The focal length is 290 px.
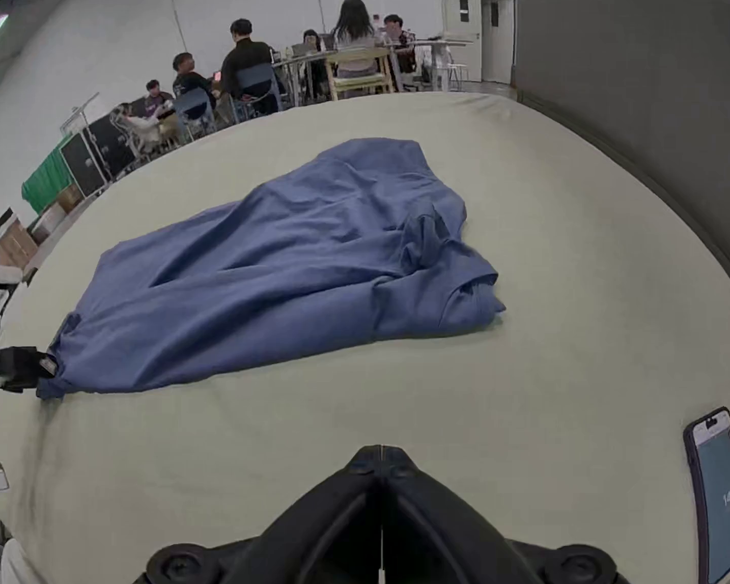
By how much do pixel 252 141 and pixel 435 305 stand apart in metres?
0.812

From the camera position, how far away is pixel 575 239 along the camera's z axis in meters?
0.297

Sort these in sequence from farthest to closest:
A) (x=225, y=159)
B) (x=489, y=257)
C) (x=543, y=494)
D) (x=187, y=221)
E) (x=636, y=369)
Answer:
1. (x=225, y=159)
2. (x=187, y=221)
3. (x=489, y=257)
4. (x=636, y=369)
5. (x=543, y=494)

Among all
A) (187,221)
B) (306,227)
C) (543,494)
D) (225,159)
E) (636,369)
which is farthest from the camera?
(225,159)

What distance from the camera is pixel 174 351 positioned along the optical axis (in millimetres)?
248

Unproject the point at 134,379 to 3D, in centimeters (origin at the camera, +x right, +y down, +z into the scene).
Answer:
(-24.6, 8.2, 23.5)

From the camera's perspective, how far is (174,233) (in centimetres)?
42.3

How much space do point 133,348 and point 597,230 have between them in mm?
597

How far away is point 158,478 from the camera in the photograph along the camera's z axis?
17.4cm

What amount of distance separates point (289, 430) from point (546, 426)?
0.192 metres

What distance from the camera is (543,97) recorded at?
0.729 m

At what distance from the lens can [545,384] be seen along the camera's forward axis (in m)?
0.188

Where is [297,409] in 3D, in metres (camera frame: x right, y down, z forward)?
(-0.053, 0.089, 0.207)

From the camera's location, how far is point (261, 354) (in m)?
0.241

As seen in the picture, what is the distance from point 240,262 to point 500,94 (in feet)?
17.272

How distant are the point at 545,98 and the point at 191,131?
402.9 cm

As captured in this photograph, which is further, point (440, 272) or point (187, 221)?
point (187, 221)

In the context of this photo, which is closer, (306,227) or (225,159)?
(306,227)

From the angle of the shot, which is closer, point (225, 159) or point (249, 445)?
point (249, 445)

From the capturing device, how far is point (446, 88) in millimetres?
2352

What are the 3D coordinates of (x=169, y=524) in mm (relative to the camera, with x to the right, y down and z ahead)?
(-164, 178, 146)

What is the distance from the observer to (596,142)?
0.540 metres

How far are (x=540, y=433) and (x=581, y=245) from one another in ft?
0.806
